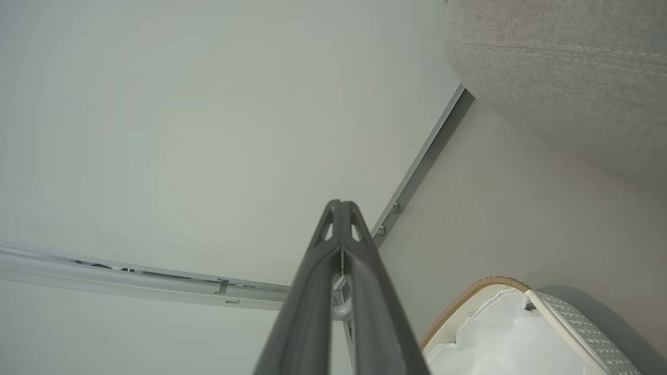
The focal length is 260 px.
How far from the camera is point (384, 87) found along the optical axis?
1.970 ft

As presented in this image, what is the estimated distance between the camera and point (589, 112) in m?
0.18

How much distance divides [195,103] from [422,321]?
0.76m

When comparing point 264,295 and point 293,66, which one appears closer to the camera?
point 293,66

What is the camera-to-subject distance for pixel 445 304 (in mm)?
595

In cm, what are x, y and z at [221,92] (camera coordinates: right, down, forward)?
(-24.5, -20.6, 55.6)

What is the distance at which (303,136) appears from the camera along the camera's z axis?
25.05 inches

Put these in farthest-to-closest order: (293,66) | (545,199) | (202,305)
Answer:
(202,305) → (293,66) → (545,199)

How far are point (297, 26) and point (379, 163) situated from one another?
381mm

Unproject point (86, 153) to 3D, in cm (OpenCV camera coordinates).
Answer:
(-56.4, -7.7, 56.2)

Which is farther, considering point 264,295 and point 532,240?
point 264,295

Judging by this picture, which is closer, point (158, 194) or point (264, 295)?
point (158, 194)

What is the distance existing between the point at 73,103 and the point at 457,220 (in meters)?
0.89

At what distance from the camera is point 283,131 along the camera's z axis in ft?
2.04

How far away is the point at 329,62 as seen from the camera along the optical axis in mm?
556

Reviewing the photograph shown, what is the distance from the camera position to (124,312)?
2.008ft

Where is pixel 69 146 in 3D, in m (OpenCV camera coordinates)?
(-0.586, -0.091, 0.542)

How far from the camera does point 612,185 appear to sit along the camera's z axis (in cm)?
36.4

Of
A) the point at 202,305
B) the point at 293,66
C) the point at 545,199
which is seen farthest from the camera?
the point at 202,305

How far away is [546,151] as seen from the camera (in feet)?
1.53

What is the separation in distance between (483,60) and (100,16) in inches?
25.12

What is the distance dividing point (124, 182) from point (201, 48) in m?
0.38

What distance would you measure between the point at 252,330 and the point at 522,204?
731 mm
